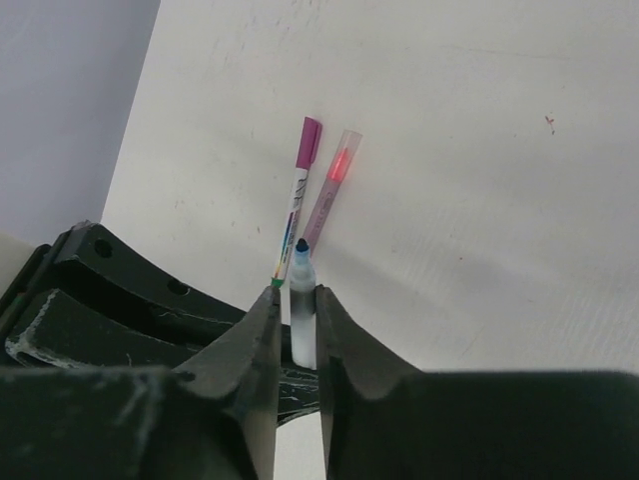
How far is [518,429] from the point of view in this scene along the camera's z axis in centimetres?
3.2

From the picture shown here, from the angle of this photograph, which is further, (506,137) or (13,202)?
(13,202)

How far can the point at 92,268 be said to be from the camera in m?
0.154

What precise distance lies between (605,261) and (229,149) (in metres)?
0.319

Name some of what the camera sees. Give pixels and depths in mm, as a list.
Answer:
- red core (330,195): 332 mm
- magenta-capped pen (300,199): 353 mm

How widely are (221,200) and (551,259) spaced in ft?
0.947

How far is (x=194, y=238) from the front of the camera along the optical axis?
439mm

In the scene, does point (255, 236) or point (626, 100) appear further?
point (255, 236)

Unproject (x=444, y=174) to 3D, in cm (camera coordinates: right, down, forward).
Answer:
(8.2, -4.3, 28.5)

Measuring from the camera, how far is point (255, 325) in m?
0.104

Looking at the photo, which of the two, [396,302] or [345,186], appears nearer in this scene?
[396,302]

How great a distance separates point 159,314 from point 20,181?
1.731 ft

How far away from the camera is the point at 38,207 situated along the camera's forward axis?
0.586 m

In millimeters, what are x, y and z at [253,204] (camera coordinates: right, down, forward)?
(-61, -32, 390)

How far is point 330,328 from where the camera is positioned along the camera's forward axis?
10.2 cm

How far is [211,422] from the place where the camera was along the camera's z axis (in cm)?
4.7

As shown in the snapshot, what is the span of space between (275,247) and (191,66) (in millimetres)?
244

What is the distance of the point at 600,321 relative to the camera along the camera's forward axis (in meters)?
0.228
